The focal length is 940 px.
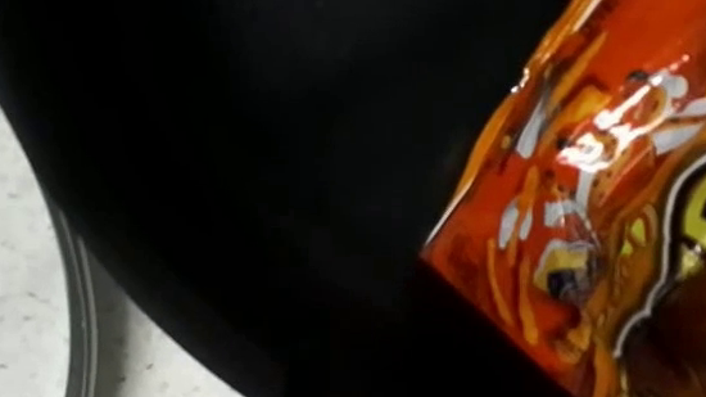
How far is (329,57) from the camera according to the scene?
23.6 cm

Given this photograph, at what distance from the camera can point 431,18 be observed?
231 millimetres

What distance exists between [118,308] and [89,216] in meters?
0.084

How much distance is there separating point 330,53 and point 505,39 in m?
0.043

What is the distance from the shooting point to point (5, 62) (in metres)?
0.182

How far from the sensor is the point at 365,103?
239 millimetres

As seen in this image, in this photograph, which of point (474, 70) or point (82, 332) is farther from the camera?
point (82, 332)

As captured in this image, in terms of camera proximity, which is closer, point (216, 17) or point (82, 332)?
point (216, 17)

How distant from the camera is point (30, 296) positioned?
0.893 feet

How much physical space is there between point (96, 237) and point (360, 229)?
7.5 centimetres

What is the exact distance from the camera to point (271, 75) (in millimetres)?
237

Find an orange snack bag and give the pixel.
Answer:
[696,188]

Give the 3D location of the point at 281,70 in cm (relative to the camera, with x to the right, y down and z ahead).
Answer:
(-1.7, -3.2, 23.7)

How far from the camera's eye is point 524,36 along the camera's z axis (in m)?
0.232

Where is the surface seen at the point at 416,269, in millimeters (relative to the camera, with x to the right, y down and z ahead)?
(17, 19, 250)

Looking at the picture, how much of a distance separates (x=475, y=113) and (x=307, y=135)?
0.043m

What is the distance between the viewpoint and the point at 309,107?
24.0cm
